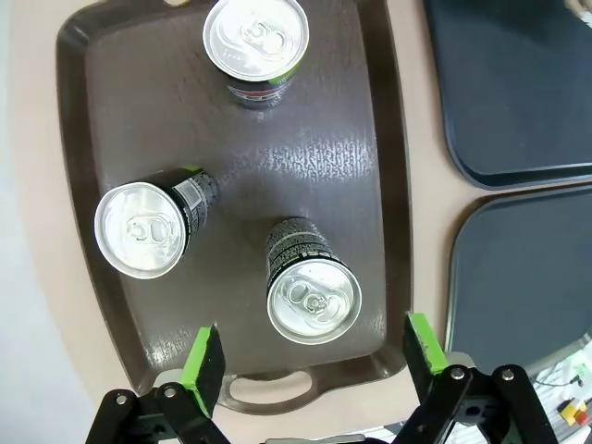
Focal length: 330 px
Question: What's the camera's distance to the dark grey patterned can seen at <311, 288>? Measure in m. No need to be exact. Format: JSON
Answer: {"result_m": 0.18}

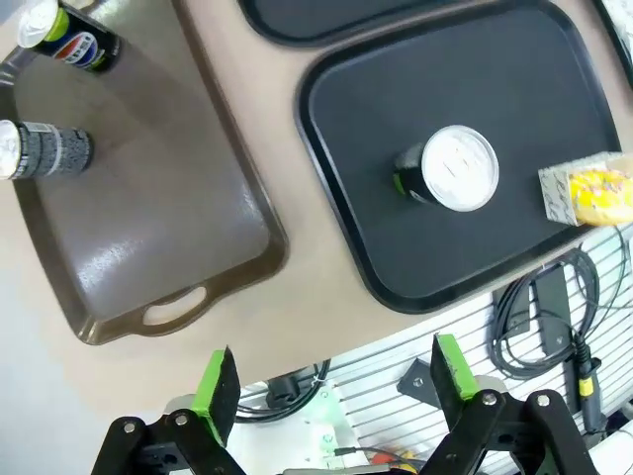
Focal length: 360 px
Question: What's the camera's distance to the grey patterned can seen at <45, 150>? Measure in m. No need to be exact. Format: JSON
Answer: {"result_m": 0.24}

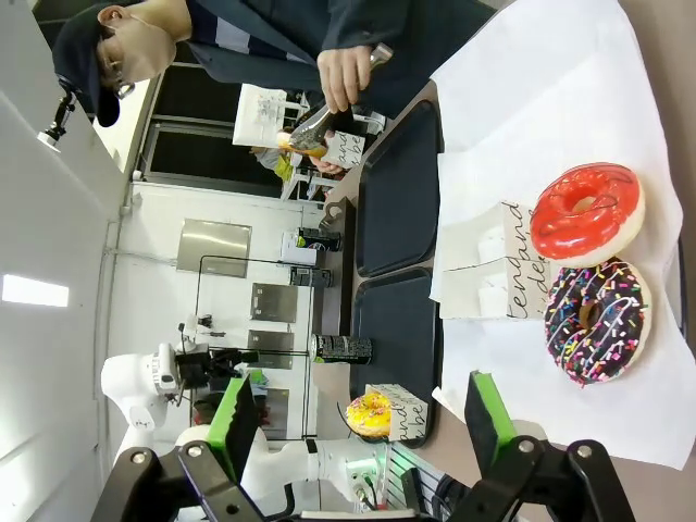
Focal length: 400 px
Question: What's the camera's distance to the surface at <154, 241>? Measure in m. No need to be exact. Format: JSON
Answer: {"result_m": 3.76}

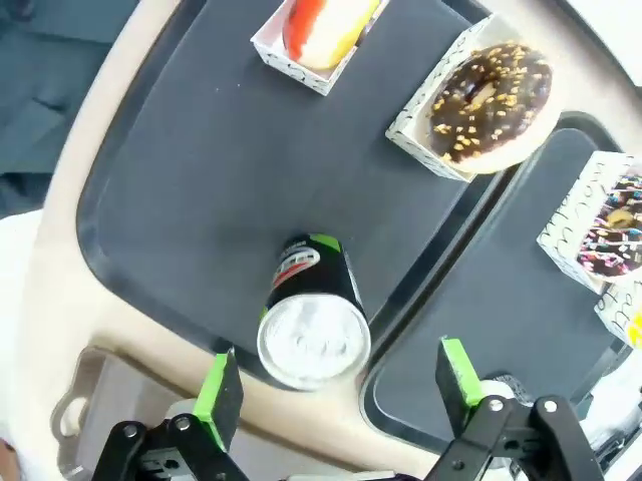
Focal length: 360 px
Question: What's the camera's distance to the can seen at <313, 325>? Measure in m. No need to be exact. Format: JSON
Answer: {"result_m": 0.16}

